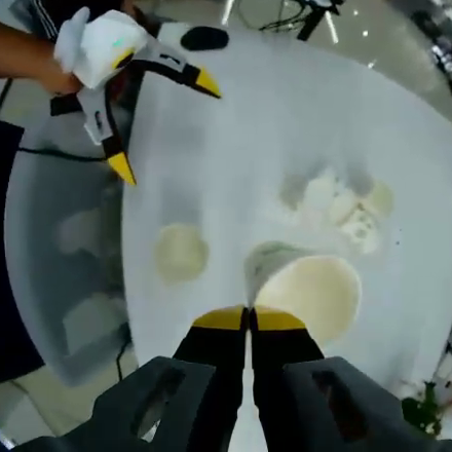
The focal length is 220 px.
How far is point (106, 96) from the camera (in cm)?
16.9
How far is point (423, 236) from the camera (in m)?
0.480
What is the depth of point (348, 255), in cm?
40.7
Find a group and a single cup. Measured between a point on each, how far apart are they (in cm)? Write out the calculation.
Group: pixel (343, 202), depth ≈ 33.8 cm
Single cup: pixel (182, 251), depth ≈ 26.3 cm
Difference across the image ≈ 25.1 cm
Depth difference = 33.8 - 26.3 = 7.5 cm
Distance = sqrt(difference across the image^2 + depth difference^2) = sqrt(25.1^2 + 7.5^2) = 26.2 cm
